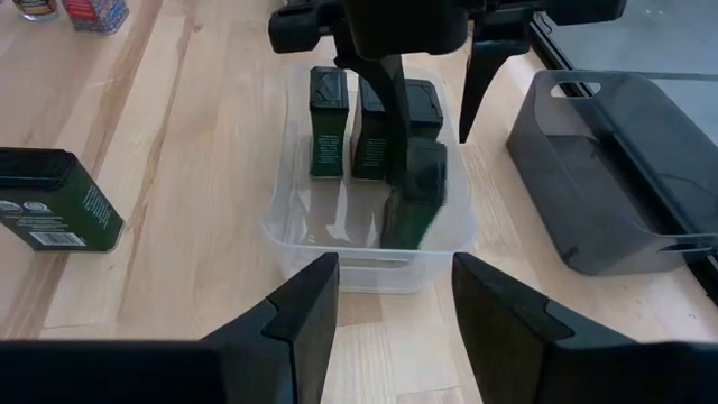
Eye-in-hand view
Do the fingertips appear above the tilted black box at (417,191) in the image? No
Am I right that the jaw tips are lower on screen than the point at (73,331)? No
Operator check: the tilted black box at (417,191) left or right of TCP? Right
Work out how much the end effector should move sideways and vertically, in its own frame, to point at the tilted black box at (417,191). 27 millimeters right / 21 millimeters down
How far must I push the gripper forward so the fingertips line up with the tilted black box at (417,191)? 130 millimeters
